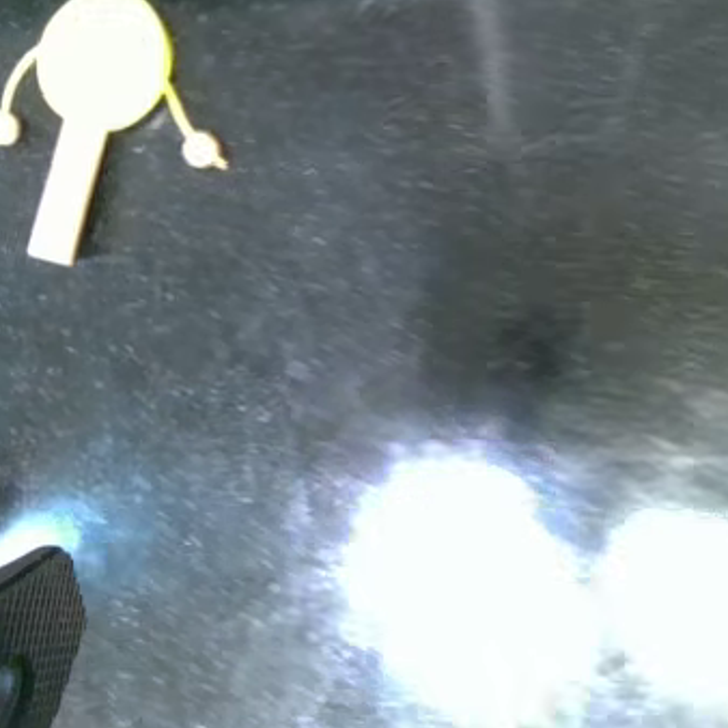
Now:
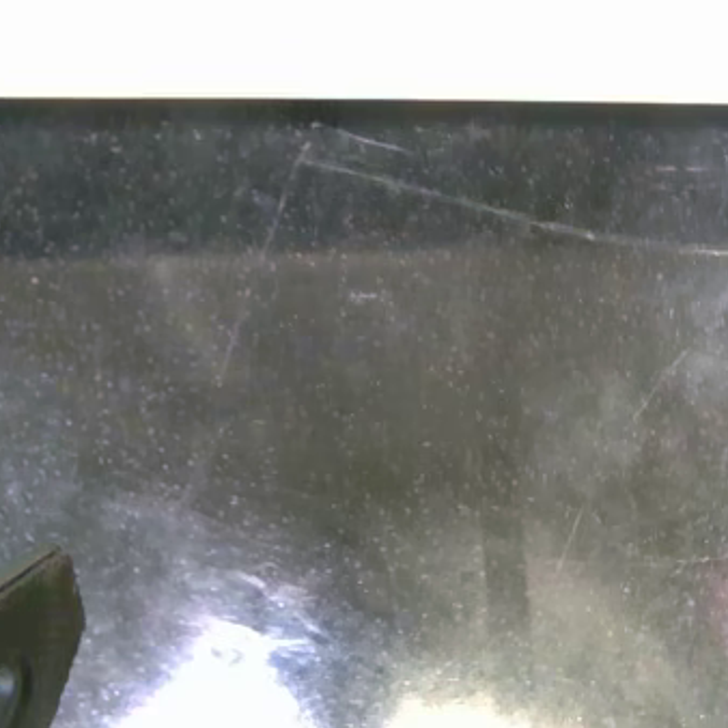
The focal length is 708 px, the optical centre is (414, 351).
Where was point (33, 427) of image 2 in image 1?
[384, 192]
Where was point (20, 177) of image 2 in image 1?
out of view
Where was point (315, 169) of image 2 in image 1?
out of view
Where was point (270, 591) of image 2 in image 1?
[689, 398]
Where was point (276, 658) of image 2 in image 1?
[698, 478]
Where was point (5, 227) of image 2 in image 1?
out of view
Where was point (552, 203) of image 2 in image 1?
out of view
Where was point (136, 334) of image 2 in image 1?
[499, 66]
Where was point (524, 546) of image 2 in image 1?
out of view
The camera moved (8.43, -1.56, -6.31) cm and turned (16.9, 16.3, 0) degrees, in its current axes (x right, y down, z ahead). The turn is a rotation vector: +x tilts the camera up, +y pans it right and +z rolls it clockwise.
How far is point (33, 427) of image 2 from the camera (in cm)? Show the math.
Same point in image 1: (384, 192)
Lens distortion: small
Corrected for the turn = (384, 192) rotated by (-16.9, -16.3, 0) degrees = (176, 402)
Parallax in x = 176 - 33 = 143 px
Pixels from centre = 176 - 414 = -238 px
Depth = (focal length * move right - pixels from centre * move ahead) / parallax = (708 * 8.43 - (-238) * (-6.31)) / 143 = (5968.44 - 1501.78) / 143 = 4466.66 / 143 = 31.2 cm
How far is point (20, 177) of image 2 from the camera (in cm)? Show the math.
Same point in image 1: out of view, so can't triangulate
Depth by eye: about 33.8 cm
